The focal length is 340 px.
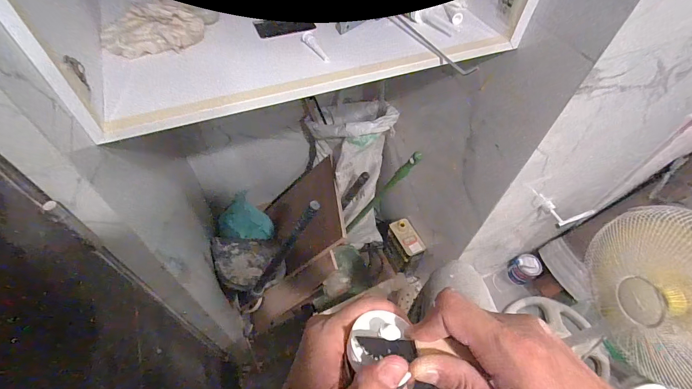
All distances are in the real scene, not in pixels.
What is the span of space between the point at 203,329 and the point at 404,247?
2.776 feet

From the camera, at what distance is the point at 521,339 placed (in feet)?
0.598

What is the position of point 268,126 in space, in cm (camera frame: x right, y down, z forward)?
(-34.9, -30.5, 153.1)

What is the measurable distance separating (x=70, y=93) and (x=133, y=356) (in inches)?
18.79

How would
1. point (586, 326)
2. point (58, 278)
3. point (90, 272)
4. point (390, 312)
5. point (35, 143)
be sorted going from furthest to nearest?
point (586, 326)
point (90, 272)
point (58, 278)
point (35, 143)
point (390, 312)

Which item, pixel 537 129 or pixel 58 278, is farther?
pixel 537 129

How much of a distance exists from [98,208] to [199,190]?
1036 mm

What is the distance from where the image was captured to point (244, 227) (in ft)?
4.780

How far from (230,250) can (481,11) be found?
1132 mm

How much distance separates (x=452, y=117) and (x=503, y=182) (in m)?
0.424

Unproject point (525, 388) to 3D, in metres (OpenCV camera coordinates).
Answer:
(0.090, 0.097, 0.170)

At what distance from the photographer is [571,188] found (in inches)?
44.11

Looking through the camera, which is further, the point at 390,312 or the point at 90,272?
the point at 90,272

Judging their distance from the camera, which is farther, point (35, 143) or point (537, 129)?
point (537, 129)

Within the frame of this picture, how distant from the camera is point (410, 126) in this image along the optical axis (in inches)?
52.03

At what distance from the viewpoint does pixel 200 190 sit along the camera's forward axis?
148.8cm

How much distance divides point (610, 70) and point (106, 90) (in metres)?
0.871

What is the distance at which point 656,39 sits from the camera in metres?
0.592

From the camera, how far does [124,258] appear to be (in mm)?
573

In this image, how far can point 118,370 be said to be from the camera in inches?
23.71

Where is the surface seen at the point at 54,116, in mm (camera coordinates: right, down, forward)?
(-351, -94, 408)

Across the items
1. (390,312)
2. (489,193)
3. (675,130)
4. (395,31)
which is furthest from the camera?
(675,130)

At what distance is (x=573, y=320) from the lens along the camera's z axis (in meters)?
1.487
